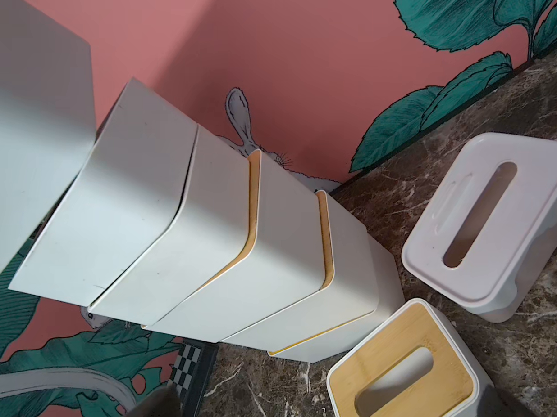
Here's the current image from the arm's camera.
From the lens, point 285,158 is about 64.8 centimetres away.
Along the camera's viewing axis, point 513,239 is 27.4 centimetres out.
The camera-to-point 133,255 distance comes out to 25.7 centimetres.
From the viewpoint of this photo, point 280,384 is 54.2 centimetres away.
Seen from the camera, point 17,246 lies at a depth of 25.5 centimetres.
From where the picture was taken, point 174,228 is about 23.9 centimetres away.
